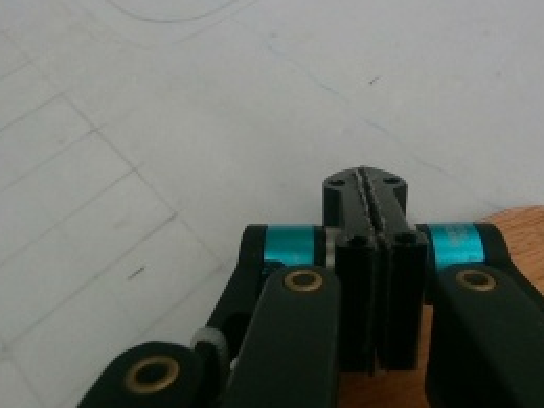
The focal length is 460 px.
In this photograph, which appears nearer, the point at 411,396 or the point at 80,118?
the point at 411,396

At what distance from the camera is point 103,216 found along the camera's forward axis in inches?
4.83

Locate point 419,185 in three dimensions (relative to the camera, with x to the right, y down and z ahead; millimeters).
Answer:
(40, -5, 120)

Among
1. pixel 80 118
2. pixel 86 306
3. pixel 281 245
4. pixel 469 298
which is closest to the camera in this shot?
pixel 469 298

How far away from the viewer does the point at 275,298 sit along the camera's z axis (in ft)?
0.214

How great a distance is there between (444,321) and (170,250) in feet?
0.238

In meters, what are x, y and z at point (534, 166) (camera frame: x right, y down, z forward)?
(0.073, -0.010, 0.119)

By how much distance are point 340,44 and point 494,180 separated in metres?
0.066

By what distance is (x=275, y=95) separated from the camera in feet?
0.453

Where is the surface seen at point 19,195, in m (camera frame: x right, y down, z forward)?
(-0.067, -0.002, 0.128)

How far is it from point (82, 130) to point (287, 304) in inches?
3.90

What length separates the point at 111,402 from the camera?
53mm

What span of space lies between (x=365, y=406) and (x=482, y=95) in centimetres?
9.8

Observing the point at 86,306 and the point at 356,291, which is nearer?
the point at 356,291

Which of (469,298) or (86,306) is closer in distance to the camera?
(469,298)

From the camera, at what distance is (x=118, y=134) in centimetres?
13.5

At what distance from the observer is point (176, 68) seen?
0.146 metres

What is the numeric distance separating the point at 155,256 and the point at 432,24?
115 millimetres

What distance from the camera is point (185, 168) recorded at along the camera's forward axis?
0.128m

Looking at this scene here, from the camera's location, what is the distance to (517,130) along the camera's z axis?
0.411 ft

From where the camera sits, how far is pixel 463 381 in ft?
0.194

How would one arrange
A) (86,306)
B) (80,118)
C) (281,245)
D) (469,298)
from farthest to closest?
(80,118) > (86,306) > (281,245) > (469,298)

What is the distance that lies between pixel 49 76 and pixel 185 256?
0.079 metres
